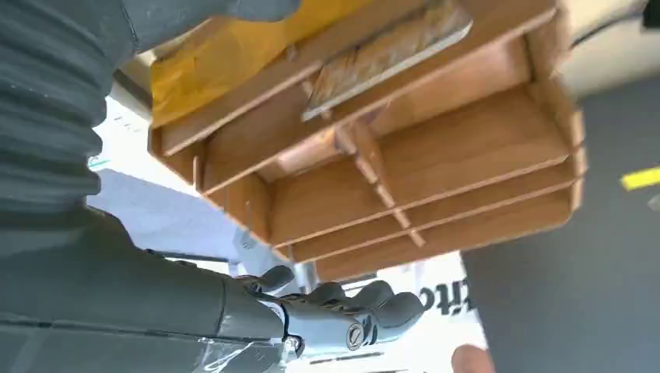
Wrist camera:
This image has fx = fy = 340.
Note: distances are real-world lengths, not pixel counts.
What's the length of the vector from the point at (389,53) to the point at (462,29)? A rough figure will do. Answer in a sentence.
In the real scene, the point at (389,53) and the point at (462,29) are separated by 26 mm, point to point.
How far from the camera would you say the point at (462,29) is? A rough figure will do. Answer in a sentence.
Looking through the camera, the point at (462,29) is about 86 mm away.
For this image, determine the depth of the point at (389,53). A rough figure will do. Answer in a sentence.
The point at (389,53) sits 107 mm from the camera.
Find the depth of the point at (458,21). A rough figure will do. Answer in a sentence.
From where the picture was taken, the point at (458,21) is about 92 mm away.
